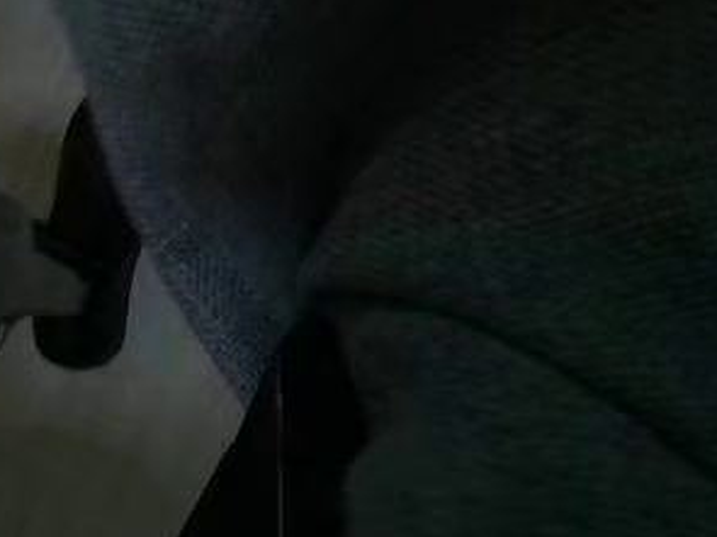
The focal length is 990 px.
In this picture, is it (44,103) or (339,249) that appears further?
(44,103)

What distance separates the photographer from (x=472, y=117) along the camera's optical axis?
0.240ft

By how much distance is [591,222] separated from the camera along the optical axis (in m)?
0.068

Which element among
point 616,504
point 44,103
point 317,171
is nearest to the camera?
point 616,504

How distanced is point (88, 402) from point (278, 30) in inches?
27.16

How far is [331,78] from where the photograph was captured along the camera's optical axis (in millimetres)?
78

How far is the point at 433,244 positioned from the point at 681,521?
24 millimetres

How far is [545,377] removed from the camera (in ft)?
0.220

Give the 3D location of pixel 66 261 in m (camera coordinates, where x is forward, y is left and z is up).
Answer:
(0.573, 0.173, 0.005)

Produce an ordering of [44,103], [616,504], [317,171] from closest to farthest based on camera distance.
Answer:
1. [616,504]
2. [317,171]
3. [44,103]

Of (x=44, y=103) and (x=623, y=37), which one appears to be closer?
(x=623, y=37)

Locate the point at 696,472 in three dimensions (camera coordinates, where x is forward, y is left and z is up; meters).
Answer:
(0.065, -0.021, -0.013)

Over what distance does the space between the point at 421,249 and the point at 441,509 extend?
0.020m

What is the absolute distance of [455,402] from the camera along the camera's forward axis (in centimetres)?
6.6

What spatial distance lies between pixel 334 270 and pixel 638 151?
25 mm

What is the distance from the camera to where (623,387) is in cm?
6.7

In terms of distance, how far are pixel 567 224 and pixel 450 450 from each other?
17 millimetres

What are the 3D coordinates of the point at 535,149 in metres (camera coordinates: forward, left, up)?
(0.070, -0.012, 0.008)

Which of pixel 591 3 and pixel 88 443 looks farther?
pixel 88 443

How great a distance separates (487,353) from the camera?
6.9 centimetres

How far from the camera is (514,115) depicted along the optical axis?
7.1 cm

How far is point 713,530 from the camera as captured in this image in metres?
0.065
